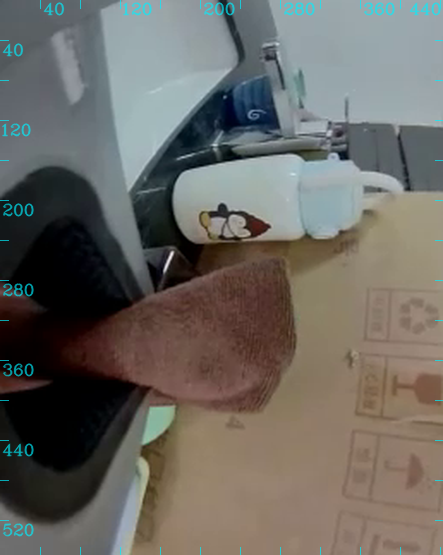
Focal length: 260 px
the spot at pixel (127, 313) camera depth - 10 centimetres
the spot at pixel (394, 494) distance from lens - 11 centimetres
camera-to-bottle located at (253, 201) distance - 25 centimetres
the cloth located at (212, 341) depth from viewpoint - 9 centimetres
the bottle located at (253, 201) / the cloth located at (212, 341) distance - 18 centimetres
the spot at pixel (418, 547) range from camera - 8 centimetres
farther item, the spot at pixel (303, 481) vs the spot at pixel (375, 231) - the spot at pixel (375, 231)
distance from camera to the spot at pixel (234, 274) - 10 centimetres
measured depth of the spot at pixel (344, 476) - 13 centimetres
